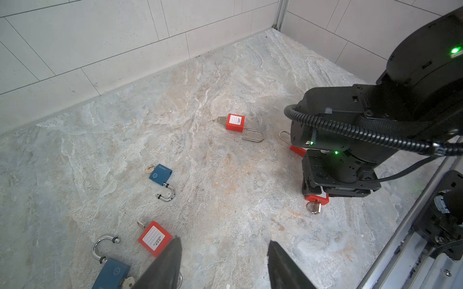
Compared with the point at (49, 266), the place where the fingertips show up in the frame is higher.
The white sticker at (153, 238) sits 9.7 inches from the gripper's fingertips.
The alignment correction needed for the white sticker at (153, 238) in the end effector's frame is 4.8 inches left and 6.6 inches down.
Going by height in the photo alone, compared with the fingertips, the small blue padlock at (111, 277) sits lower.
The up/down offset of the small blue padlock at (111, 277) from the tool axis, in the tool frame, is 7.8 inches down.
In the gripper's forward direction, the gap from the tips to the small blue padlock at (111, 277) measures 3.6 inches.
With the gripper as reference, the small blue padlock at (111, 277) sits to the left.
